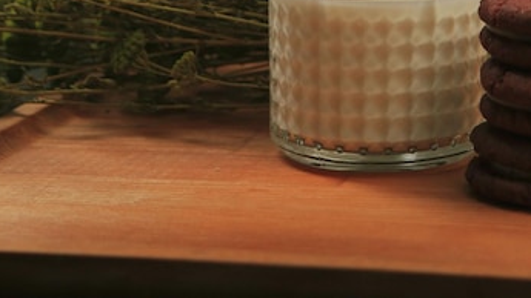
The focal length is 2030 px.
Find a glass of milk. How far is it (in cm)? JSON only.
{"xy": [379, 52], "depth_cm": 74.7}
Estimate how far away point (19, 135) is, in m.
0.805
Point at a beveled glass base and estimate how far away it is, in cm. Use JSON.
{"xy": [370, 155], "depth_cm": 75.7}
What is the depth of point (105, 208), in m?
0.711
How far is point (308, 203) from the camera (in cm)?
71.7
